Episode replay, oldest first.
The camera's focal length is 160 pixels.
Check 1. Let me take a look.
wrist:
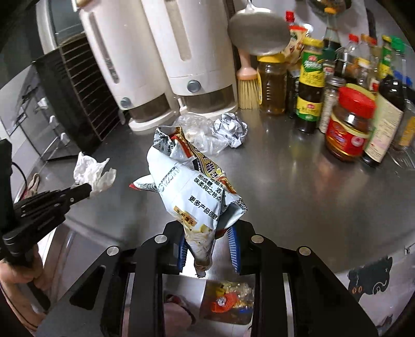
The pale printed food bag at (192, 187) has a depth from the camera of 3.2 inches.
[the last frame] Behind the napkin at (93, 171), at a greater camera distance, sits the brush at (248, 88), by 5.5 inches.
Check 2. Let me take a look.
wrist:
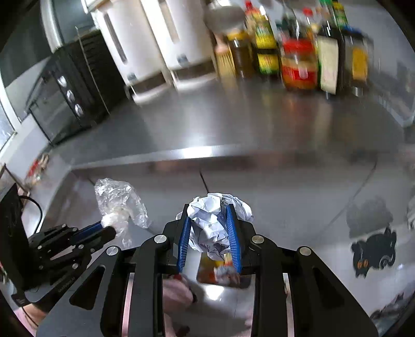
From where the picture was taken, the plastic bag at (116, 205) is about 6.1 inches away.
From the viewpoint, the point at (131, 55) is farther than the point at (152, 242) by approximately 10.5 inches.
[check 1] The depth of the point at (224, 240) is 6.9 inches.
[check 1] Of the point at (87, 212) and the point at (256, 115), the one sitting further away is the point at (256, 115).
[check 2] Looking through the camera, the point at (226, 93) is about 13.4 inches away.
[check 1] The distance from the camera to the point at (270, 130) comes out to 11.5 inches.
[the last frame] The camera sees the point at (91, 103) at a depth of 16.0 inches.
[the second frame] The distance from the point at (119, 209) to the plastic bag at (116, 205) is 0.2 inches.
